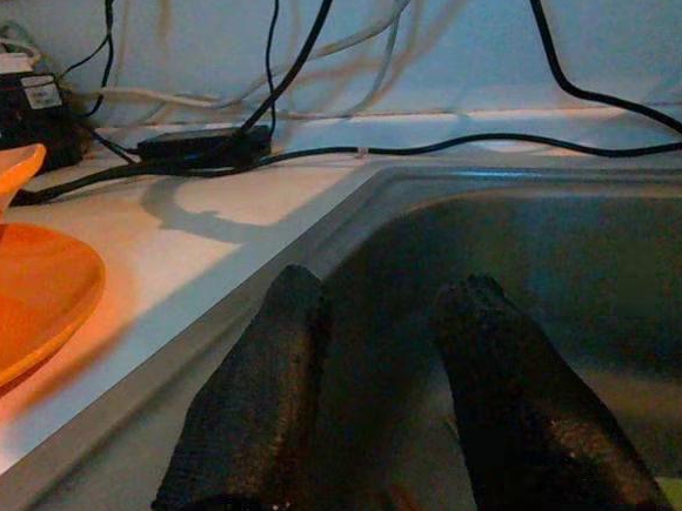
The spot at (526, 95) has a depth from the camera of fifteen inches.
In this image, the depth of the spot at (532, 98) is roughly fifteen inches.
In camera coordinates, the spot at (282, 307) has a depth of three inches.
From where the picture was taken, the spot at (128, 71) is about twenty-one inches away.
Measured point to point, the spot at (18, 268) and the spot at (31, 508) are six inches apart.
Relative to the spot at (31, 508), the spot at (18, 268) is further back by five inches.
